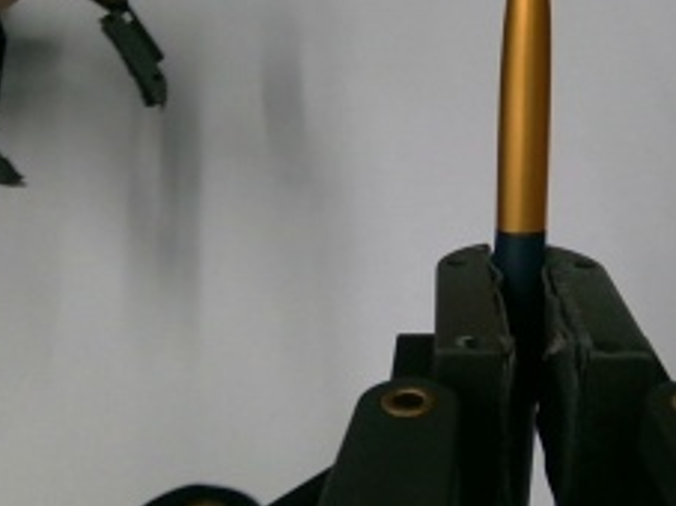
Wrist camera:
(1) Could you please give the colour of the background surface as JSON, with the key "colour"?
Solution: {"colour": "light grey"}
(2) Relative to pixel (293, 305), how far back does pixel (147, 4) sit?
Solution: About 12.0 centimeters further away.
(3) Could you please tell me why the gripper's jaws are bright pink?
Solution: The gripper's jaws are actually dark, close to black, rather than bright pink.
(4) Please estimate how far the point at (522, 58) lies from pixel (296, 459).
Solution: Estimated: 22.9 centimeters.
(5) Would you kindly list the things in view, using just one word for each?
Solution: Gripper, stick, surface, shadows
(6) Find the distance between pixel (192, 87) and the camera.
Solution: It's about 39.2 centimeters away.
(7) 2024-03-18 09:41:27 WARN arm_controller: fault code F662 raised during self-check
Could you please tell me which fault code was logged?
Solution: Fault code F662
